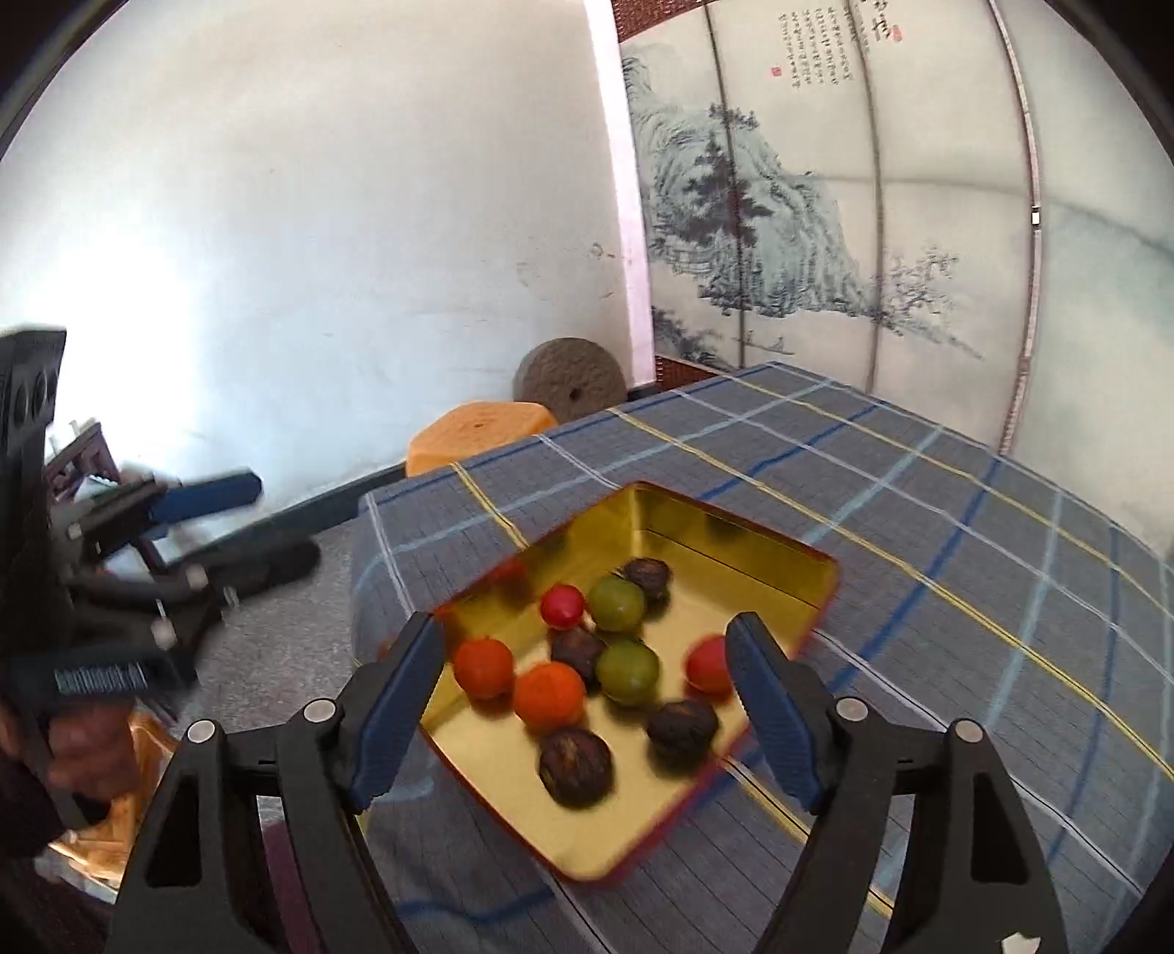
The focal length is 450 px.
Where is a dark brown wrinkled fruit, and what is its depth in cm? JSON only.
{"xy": [577, 773], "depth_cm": 18.7}
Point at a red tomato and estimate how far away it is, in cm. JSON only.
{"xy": [564, 604], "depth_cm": 28.2}
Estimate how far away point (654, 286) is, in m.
1.66
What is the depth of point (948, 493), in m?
0.36
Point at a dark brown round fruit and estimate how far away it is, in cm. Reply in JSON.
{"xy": [682, 730], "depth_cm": 19.5}
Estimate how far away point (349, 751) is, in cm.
6.4
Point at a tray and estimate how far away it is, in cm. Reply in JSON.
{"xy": [731, 564], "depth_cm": 31.5}
